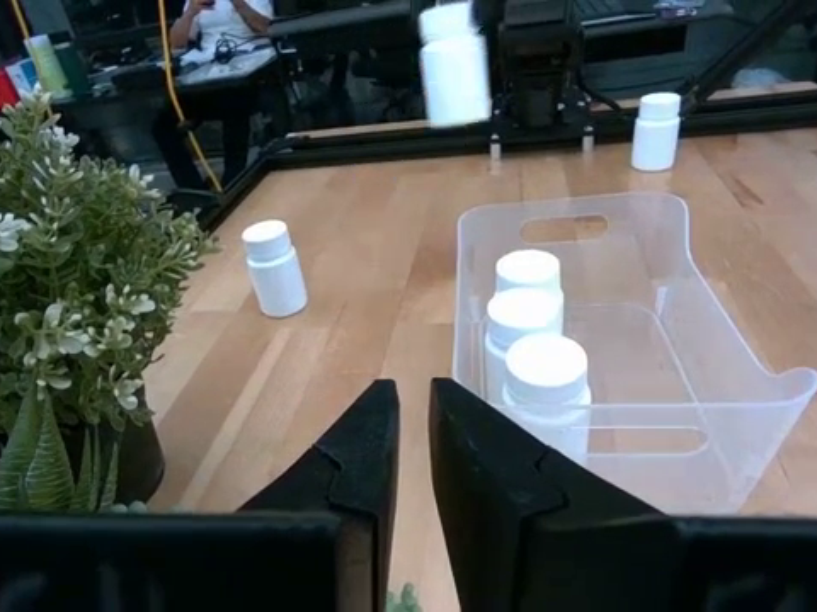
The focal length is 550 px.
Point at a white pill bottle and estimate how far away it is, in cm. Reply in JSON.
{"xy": [455, 50], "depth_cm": 34.3}
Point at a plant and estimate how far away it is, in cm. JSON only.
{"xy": [5, 262], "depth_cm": 20.9}
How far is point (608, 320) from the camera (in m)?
0.39
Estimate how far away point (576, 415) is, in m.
0.23
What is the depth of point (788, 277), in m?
0.40
